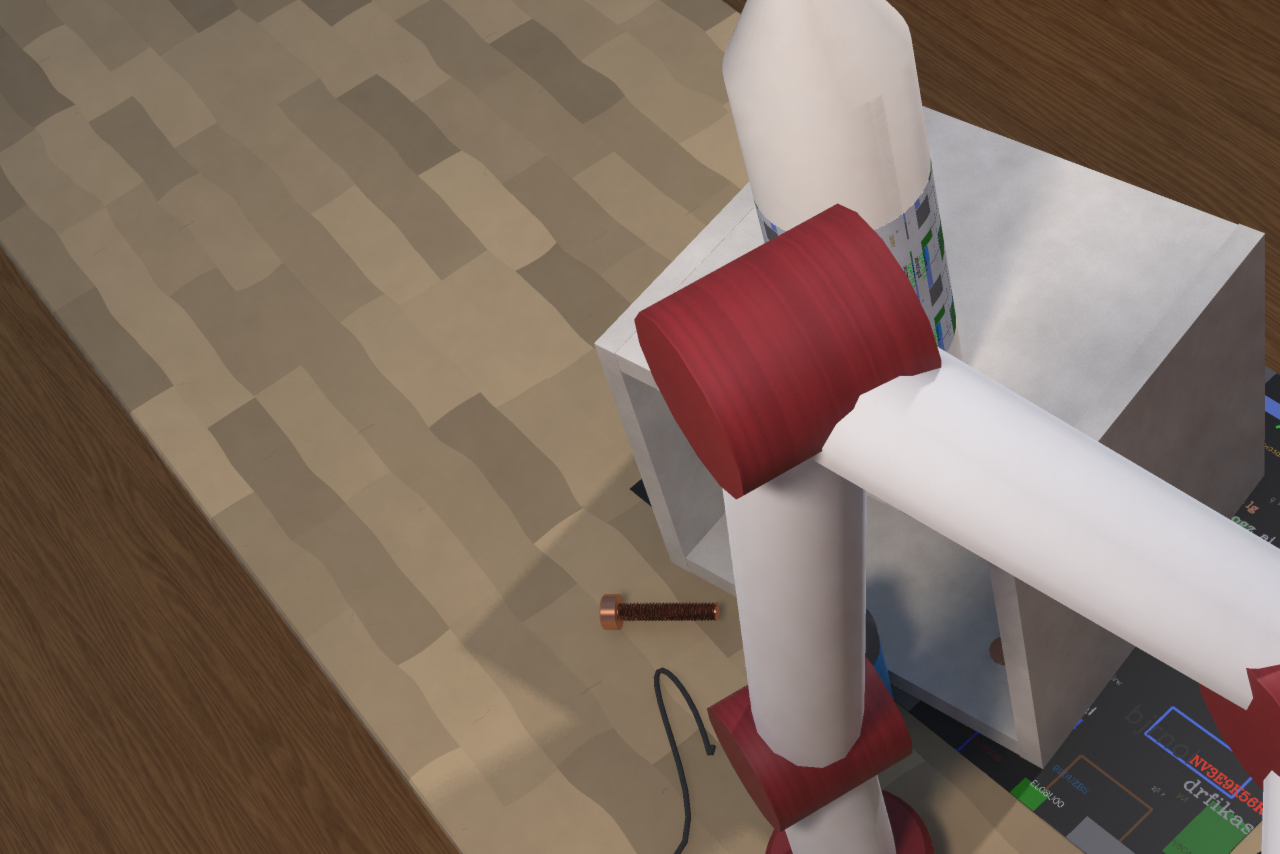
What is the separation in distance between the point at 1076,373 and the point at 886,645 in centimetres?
23.8

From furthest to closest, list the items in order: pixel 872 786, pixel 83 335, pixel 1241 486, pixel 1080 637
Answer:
pixel 83 335, pixel 1241 486, pixel 1080 637, pixel 872 786

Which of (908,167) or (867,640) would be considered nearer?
(908,167)

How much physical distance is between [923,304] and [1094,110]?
4.820ft

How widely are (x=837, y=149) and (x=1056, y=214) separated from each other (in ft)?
0.906

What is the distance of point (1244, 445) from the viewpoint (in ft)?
4.231

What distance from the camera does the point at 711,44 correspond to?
5.618ft

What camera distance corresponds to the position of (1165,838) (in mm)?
1202

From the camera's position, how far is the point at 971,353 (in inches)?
46.08

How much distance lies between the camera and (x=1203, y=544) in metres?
0.732

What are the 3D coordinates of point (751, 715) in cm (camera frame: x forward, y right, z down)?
(107.1, 5.5, 14.3)

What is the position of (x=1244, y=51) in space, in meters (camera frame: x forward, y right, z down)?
(2.477, 0.691, -0.429)

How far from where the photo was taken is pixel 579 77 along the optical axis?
1722mm

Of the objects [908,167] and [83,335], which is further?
[83,335]

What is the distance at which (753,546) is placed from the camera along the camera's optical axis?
0.830 metres

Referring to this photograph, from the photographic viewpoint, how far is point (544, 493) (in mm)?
1458

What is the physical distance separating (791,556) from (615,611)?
0.542 meters

